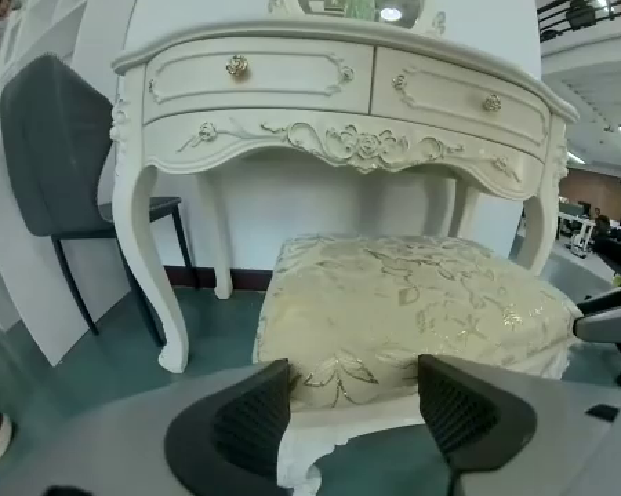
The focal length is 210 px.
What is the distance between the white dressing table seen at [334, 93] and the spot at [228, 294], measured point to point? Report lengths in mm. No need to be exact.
801mm
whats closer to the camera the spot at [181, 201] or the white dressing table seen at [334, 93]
the white dressing table seen at [334, 93]
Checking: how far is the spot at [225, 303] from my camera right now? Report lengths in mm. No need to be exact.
820mm
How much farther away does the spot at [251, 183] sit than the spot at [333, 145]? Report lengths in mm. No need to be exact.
448mm
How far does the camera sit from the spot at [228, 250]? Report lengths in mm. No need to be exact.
858mm
